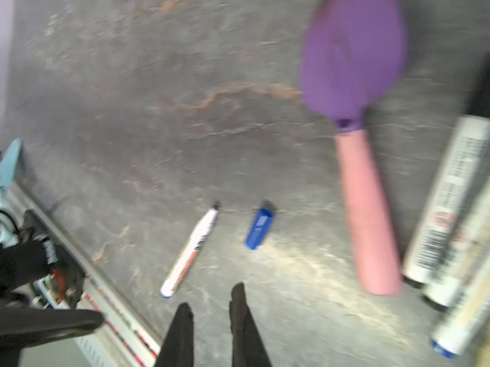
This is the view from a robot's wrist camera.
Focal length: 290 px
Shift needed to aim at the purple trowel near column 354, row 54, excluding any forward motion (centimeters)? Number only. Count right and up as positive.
9.3, 6.1

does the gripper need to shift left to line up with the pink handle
No

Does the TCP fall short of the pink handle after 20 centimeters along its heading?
No

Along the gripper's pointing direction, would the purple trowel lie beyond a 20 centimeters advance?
No

